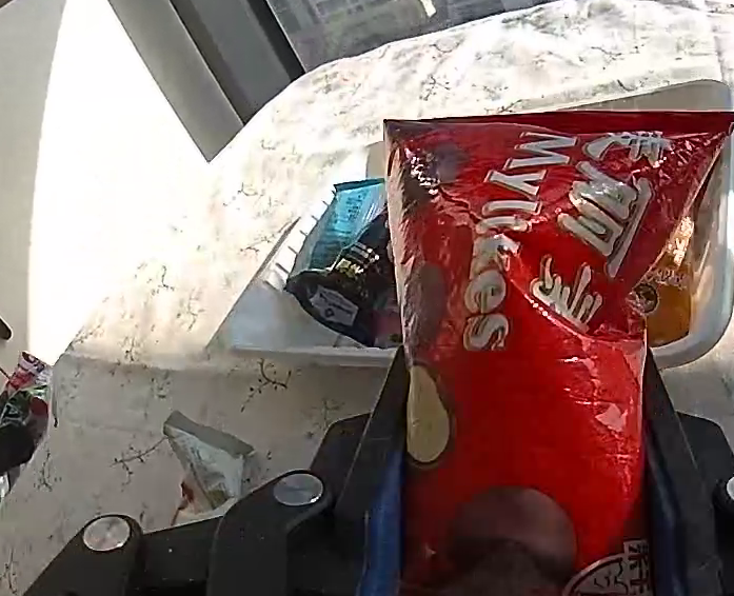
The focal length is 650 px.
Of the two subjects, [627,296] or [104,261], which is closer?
[627,296]

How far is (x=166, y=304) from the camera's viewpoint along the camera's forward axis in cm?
52.6

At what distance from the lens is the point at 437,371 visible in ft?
0.31

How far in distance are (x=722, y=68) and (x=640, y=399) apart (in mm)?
383

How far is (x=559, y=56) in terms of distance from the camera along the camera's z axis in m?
0.50

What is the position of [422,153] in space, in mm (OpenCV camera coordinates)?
(11, -28, 124)

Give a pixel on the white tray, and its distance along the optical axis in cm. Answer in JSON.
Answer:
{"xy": [725, 284], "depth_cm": 22.3}

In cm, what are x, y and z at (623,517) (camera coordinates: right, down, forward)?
(3.3, 3.0, 8.0)

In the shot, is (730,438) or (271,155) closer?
(730,438)

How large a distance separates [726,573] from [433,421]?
45mm

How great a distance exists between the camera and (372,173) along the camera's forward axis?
46.2 cm

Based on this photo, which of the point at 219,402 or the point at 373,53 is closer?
the point at 219,402

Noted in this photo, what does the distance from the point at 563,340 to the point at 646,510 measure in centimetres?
2.7

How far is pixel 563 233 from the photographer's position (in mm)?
95

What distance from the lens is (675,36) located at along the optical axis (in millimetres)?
434

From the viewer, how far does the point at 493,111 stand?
0.48 metres

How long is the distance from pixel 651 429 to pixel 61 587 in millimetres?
83

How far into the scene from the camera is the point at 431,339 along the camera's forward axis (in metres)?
0.10
